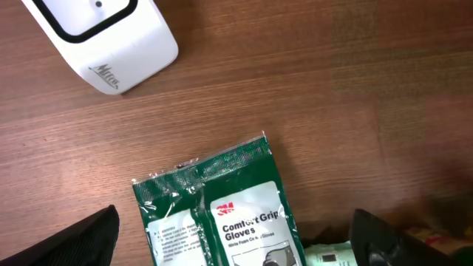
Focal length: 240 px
The packet located at column 217, row 215, left of the hand or right of it? Return JSON.
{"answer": "left"}
Tell me whether the jaws would still fall short of the packet located at column 217, row 215 once pushed 0.2 m along their axis. Return JSON.
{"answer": false}
